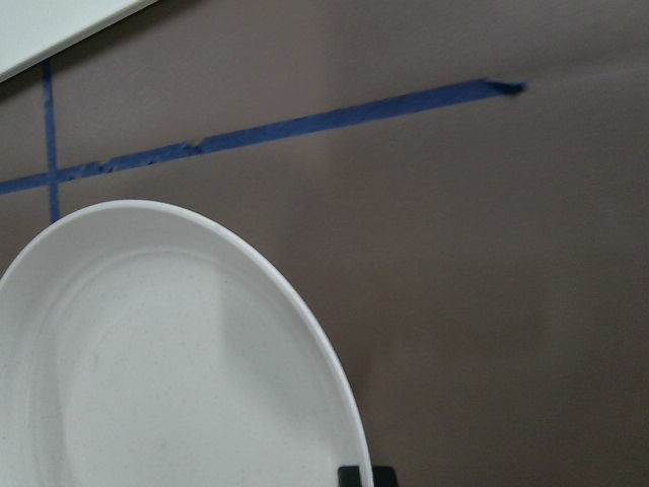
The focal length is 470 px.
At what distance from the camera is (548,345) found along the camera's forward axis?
8.50 inches

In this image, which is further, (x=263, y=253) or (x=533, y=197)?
(x=263, y=253)

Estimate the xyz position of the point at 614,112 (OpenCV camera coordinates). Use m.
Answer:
(0.126, -0.057, 0.205)

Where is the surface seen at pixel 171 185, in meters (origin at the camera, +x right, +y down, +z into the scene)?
(-0.099, -0.036, 0.301)

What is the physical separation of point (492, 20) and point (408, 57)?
43 mm

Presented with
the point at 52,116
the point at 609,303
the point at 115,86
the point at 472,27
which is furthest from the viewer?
the point at 52,116

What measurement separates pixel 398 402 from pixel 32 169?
0.313 metres

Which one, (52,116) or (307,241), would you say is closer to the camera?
(307,241)

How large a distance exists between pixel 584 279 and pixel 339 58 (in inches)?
6.56

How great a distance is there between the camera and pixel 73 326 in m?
0.217

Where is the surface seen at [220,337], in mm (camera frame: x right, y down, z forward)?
(-43, 39, 190)

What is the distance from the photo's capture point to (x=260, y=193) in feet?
0.907

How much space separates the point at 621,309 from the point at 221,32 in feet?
0.862

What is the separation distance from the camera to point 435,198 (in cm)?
23.6

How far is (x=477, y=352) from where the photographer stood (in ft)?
0.750

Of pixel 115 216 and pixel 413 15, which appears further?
pixel 413 15

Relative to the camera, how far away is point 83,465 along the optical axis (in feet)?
0.724

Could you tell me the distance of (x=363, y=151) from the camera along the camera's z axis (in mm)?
251

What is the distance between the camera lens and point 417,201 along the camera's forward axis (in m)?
0.240

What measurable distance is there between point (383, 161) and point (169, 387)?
0.150m

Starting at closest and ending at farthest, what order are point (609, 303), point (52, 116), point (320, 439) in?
point (320, 439) < point (609, 303) < point (52, 116)

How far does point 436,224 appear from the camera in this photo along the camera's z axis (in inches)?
9.29

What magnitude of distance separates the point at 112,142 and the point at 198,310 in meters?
0.186
